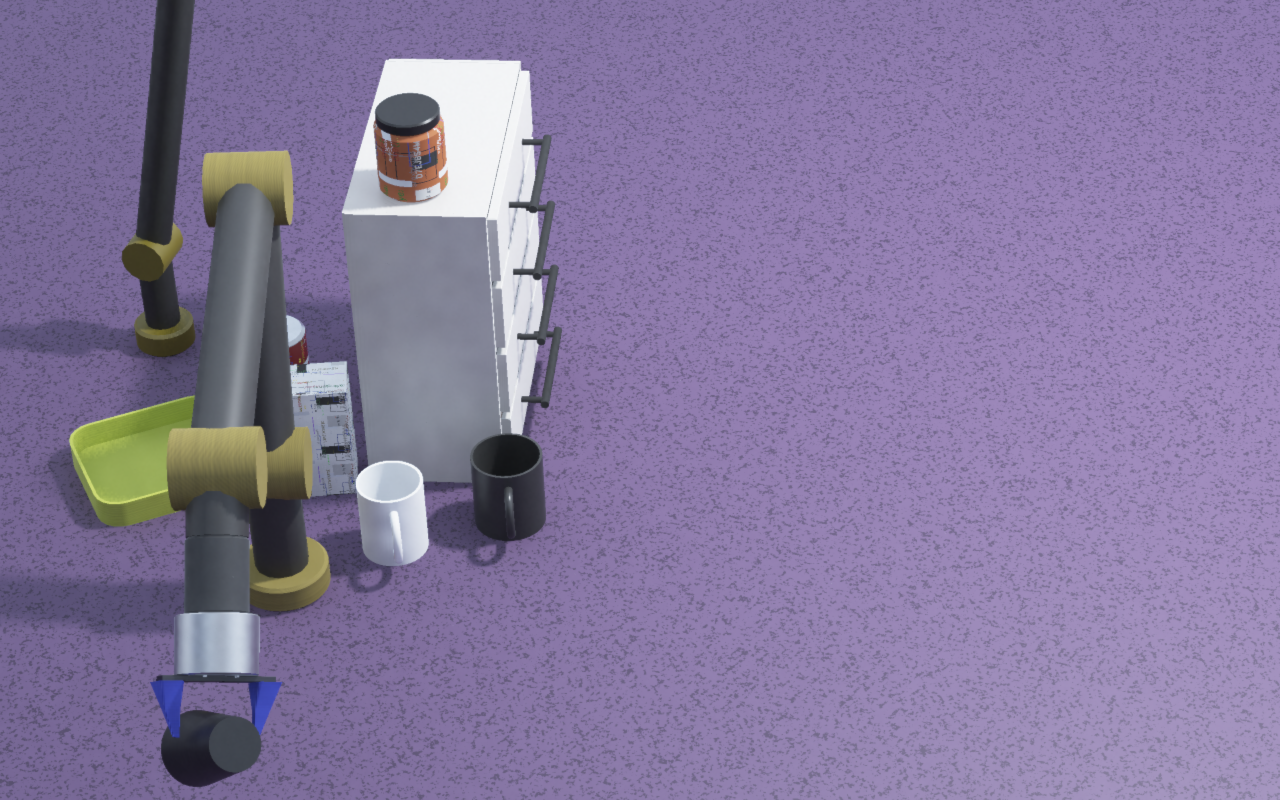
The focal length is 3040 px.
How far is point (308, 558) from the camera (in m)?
3.57
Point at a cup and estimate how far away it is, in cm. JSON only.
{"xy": [209, 747], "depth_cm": 296.9}
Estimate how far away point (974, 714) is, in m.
3.38
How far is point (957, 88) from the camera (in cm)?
443.1
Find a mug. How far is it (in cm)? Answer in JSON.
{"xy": [392, 513], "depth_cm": 355.3}
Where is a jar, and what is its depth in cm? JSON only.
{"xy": [410, 147], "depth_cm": 346.8}
